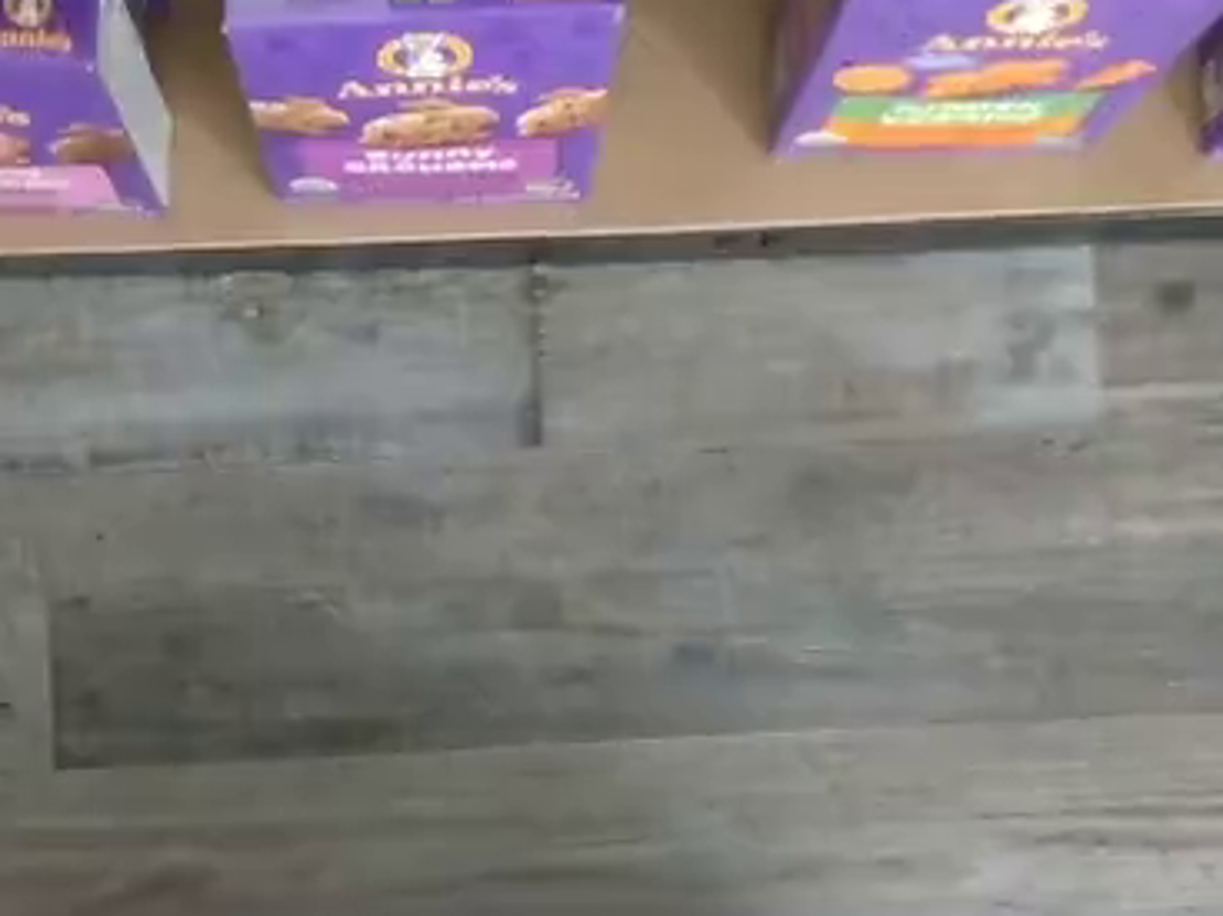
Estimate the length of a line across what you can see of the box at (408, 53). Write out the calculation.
Physical span: about 13.9 cm
Endpoints: (231, 53), (618, 53)
Span in pixels = 618 - 231 = 387 px
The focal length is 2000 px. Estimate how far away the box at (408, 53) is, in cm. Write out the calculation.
Distance = focal length * physical span / span in pixels = 2000 * 13.9 / 387 = 71.8 cm
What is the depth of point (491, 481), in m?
0.957
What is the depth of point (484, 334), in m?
0.962
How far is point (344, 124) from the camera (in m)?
0.791
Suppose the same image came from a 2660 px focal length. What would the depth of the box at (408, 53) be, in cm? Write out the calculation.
Distance = focal length * physical span / span in pixels = 2660 * 13.9 / 387 = 95.5 cm
